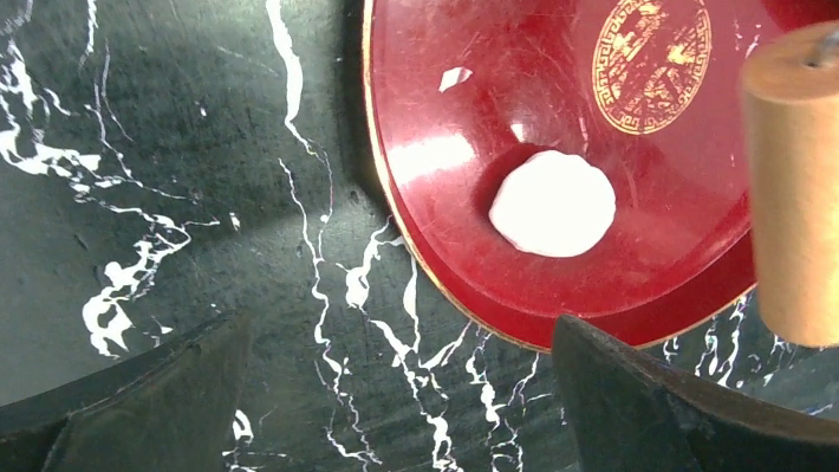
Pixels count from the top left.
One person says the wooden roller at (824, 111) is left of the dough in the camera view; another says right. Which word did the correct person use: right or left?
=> Right.
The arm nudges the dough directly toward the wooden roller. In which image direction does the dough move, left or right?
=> Right.
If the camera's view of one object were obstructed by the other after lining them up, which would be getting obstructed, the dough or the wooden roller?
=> The dough.
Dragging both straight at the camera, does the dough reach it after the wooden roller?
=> Yes.
